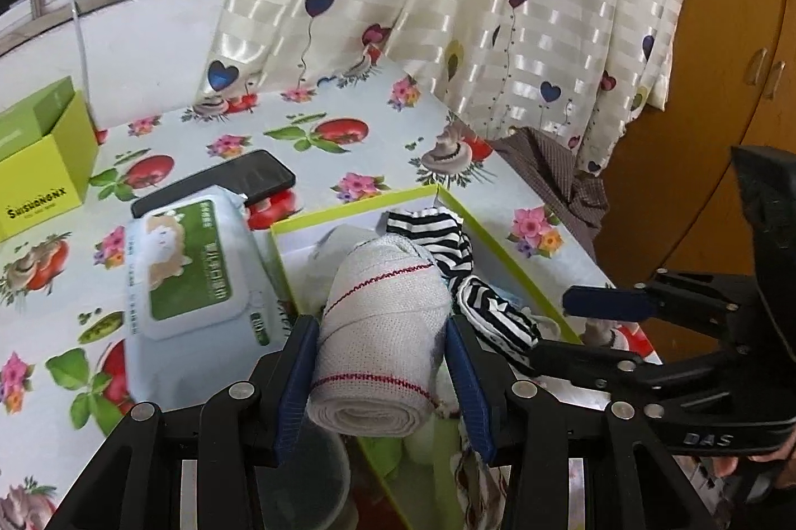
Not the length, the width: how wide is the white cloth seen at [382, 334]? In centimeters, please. 4.1 centimeters
